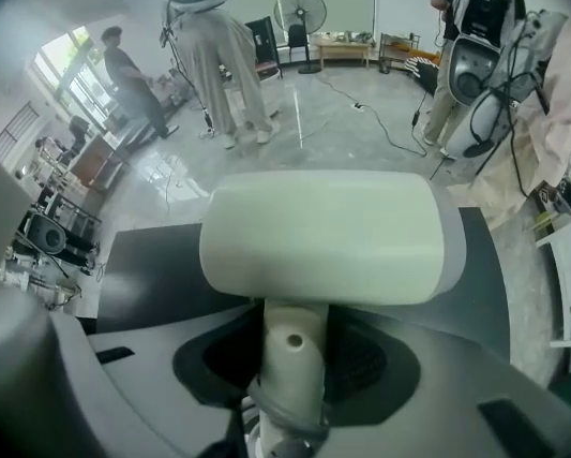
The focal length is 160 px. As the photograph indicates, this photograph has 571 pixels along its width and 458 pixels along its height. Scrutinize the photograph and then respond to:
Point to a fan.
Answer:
[299, 6]

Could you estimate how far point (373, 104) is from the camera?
1.44 metres

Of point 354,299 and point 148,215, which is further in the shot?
point 148,215

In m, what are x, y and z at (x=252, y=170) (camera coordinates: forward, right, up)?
(1.256, -0.272, 0.476)

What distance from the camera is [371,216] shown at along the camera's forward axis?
7.1 cm

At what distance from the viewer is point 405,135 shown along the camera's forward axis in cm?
116.4

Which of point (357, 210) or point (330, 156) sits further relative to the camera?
point (330, 156)

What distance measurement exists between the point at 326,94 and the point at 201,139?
5.300 feet

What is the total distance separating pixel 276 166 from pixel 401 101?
189.6 cm

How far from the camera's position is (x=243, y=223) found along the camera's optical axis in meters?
0.08

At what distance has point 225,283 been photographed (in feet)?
0.27

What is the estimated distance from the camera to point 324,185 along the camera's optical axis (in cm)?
7.4

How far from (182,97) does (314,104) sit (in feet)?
8.60

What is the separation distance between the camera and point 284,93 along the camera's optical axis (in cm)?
180.3

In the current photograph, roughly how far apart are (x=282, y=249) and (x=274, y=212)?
0.057 ft

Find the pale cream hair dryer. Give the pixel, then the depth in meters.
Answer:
(321, 237), 0.073 meters

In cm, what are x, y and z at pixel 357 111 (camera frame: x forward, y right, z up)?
(141.0, 75.9, 127.6)

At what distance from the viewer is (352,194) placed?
73mm

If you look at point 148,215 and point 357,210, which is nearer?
point 357,210
